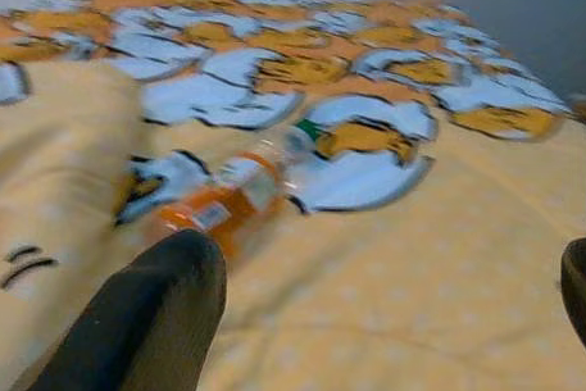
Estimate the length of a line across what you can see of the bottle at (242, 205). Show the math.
Actual span ≈ 5.6 cm
Edge pixels: (218, 171), (264, 235)
Span in the image = sqrt((264 - 218)^2 + (235 - 171)^2) = 79 px
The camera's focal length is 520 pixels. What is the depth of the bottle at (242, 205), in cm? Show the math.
Distance from the camera = focal length * actual span / span in the image = 520 * 5.6 / 79 = 36.9 cm
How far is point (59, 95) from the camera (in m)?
0.40
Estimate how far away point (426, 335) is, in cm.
31.4
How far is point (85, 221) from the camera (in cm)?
30.7
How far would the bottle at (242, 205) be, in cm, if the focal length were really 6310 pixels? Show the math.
Distance from the camera = focal length * actual span / span in the image = 6310 * 5.6 / 79 = 447.3 cm
